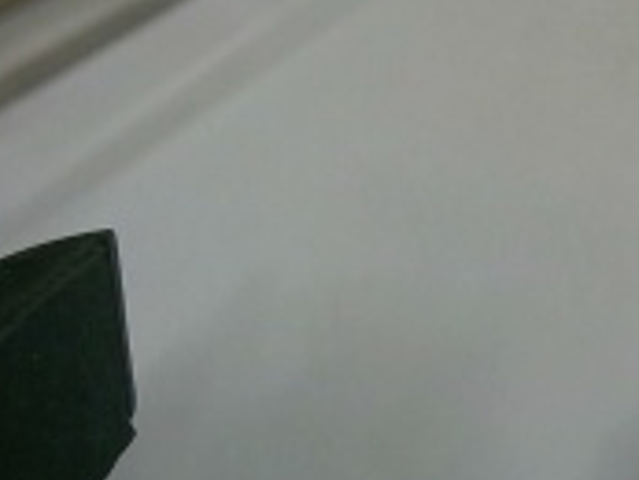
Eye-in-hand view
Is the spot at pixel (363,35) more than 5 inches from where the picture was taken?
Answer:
yes
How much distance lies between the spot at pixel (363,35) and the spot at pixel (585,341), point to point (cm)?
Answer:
11.1 centimetres
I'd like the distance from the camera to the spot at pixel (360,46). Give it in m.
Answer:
0.226 metres
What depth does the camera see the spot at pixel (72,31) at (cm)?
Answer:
23.3 centimetres
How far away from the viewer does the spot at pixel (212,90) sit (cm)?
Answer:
21.6 centimetres
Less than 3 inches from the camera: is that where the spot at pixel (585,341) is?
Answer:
no
